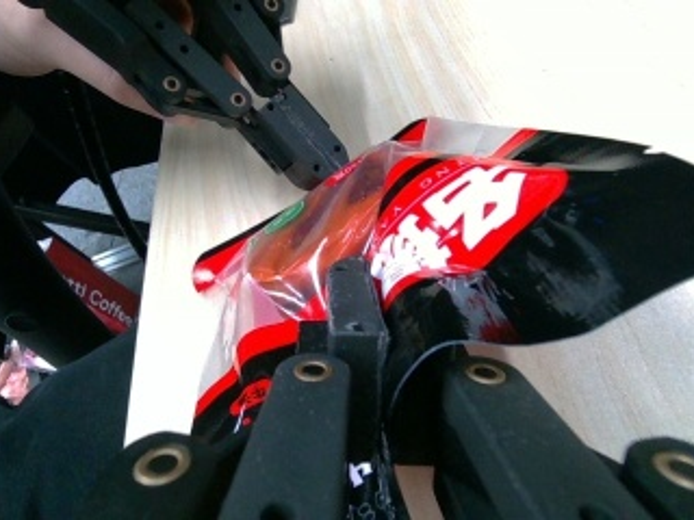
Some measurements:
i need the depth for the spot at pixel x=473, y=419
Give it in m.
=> 0.062 meters.
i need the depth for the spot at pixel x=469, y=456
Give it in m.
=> 0.062 meters.
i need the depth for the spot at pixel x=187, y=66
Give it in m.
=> 0.153 meters.
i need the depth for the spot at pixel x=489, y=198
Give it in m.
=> 0.082 meters.
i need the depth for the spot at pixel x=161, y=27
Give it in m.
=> 0.152 meters.
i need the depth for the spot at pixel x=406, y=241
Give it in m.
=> 0.091 meters.
